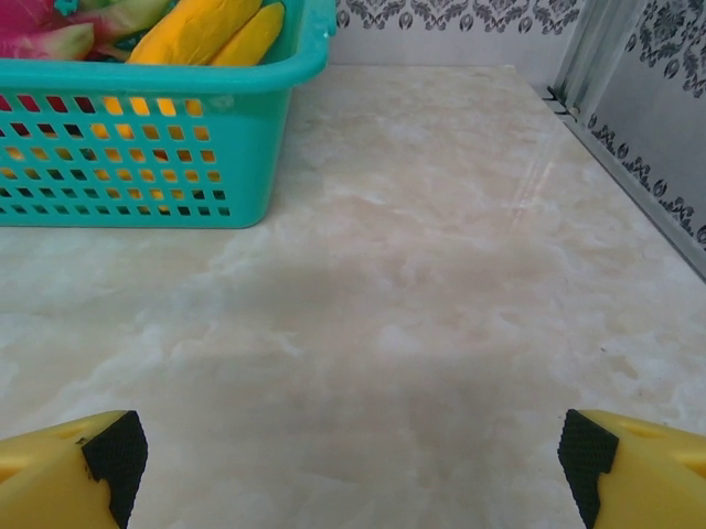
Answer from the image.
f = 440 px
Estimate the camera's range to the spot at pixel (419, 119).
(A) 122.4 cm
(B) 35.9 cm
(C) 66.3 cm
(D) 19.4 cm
(B)
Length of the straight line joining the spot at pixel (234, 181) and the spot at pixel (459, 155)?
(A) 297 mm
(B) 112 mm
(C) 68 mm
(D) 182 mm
(D)
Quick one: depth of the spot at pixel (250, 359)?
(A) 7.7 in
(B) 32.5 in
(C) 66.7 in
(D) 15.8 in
(A)
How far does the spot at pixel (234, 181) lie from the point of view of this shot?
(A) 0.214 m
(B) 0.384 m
(A)
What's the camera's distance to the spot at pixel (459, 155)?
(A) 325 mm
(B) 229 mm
(A)
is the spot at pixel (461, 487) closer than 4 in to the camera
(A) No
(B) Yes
(A)
